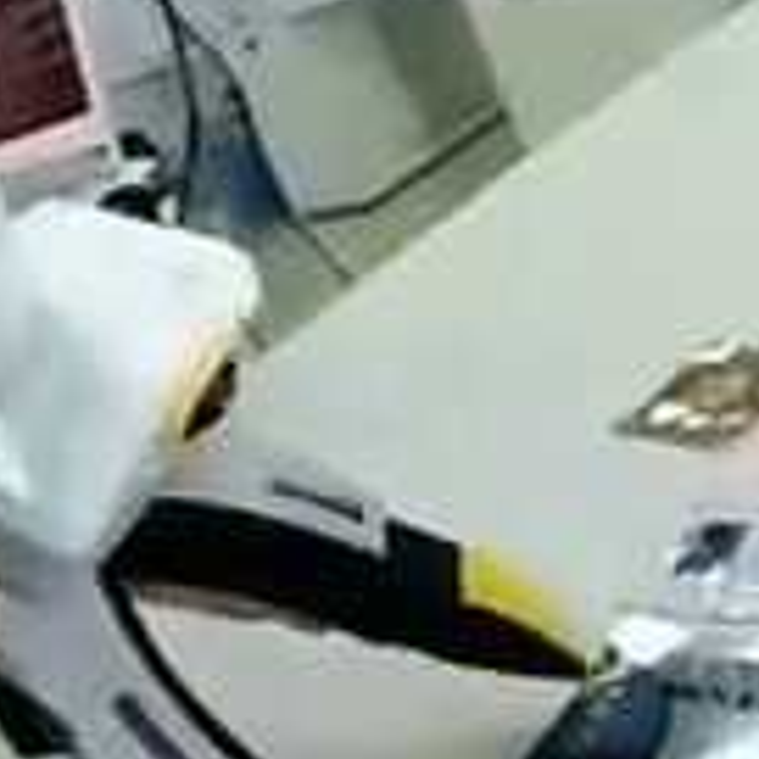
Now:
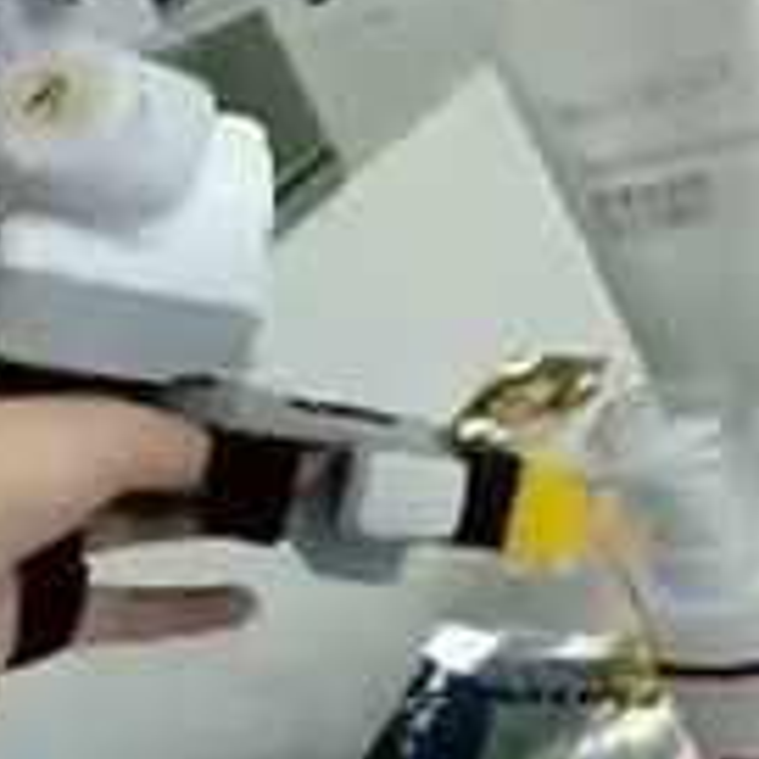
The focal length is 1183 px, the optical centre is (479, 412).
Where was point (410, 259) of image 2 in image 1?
[603, 233]
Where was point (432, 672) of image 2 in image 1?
[614, 661]
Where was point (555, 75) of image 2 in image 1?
out of view
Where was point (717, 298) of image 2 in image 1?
out of view
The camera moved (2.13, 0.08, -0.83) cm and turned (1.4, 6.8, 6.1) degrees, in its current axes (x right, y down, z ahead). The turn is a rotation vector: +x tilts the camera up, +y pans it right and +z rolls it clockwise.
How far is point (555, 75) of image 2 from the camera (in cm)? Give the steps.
Same point in image 1: out of view, so can't triangulate
Estimated depth ≈ 20.5 cm
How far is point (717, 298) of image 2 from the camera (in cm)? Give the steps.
Same point in image 1: out of view, so can't triangulate
Estimated depth ≈ 21.1 cm
